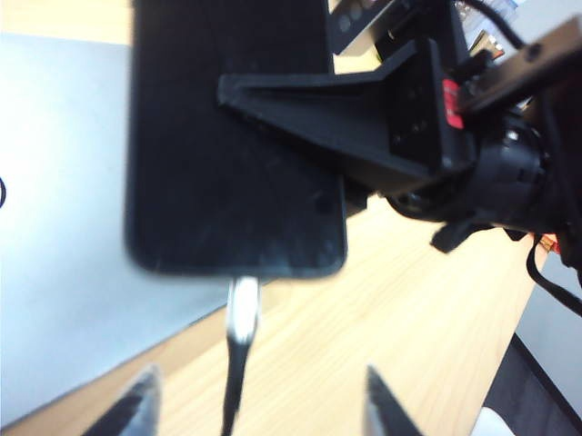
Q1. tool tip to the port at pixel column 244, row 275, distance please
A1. 4.4 cm.

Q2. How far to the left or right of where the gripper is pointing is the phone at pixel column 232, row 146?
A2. 1.4 cm left.

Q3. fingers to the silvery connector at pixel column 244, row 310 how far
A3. 4.1 cm.

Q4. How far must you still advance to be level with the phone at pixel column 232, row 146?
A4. 7.2 cm.

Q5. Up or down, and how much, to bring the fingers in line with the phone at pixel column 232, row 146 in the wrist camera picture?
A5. 3.2 cm up.

